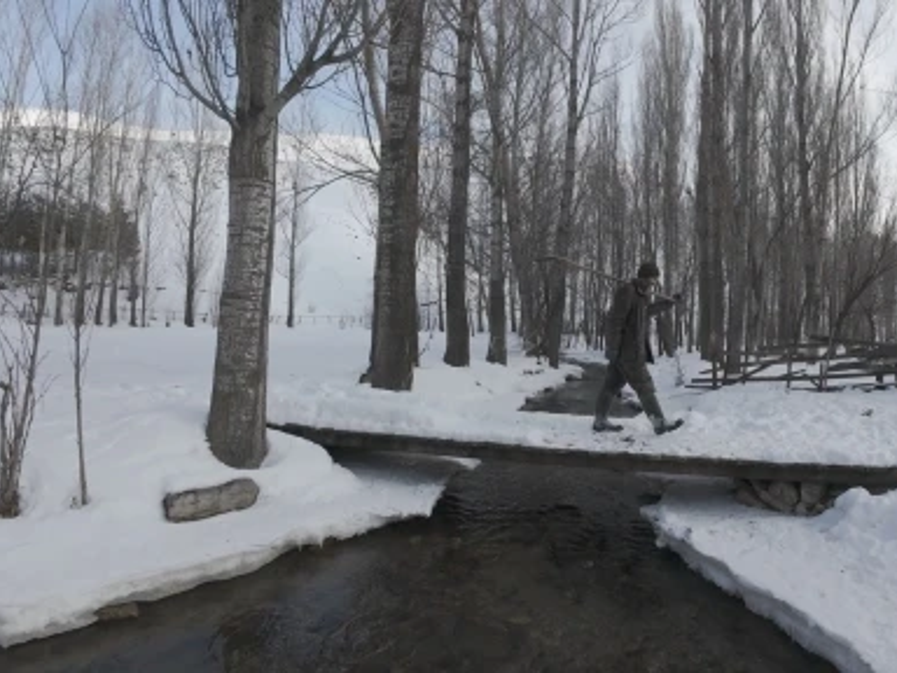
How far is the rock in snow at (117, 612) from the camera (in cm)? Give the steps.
Edges: (94, 614), (139, 608)
True size ~ 28.3 cm
Size in the image = sqrt((139 - 94)**2 + (614 - 608)**2) = 45 px
Focal length ~ 650 px
Depth = focal length * true size / size in the image = 650 * 28.3 / 45 = 408.8 cm
